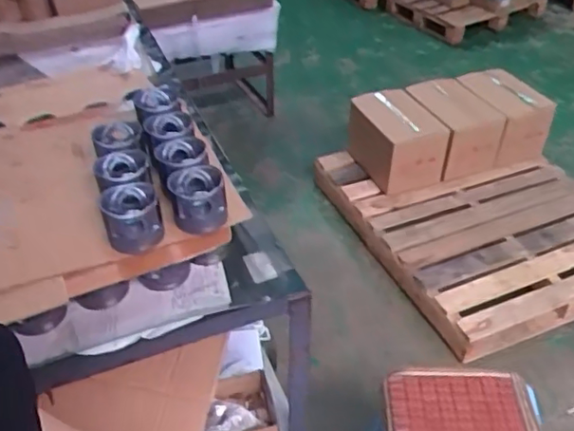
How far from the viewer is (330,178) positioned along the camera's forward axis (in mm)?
2263

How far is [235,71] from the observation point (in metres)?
2.508

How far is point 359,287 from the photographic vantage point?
1.996 meters

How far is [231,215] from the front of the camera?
95.9 centimetres

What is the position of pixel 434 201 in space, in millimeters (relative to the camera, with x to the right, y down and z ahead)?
(522, -49, 2134)

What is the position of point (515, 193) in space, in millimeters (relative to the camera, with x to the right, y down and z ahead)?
(845, -82, 2221)

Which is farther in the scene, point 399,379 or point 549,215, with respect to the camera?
point 549,215

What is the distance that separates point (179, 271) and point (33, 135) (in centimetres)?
40.5

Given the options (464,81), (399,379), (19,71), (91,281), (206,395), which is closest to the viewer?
(91,281)

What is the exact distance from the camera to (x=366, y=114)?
7.116ft

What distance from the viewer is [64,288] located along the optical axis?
32.22 inches

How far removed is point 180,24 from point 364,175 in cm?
85.5

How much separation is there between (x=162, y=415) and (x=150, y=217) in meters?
0.405

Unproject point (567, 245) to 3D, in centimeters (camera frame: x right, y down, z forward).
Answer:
(94.0, 10.0, 201.0)

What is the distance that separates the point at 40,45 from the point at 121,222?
32.43 inches

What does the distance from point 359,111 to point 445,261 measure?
666mm

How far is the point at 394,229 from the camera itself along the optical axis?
2081mm

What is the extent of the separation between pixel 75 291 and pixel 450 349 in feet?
3.939

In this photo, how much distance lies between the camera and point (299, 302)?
0.956 meters

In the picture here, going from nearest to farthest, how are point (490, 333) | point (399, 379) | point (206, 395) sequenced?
point (206, 395)
point (399, 379)
point (490, 333)

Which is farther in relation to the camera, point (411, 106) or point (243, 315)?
point (411, 106)

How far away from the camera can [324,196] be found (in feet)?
7.574

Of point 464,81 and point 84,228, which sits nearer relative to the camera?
point 84,228
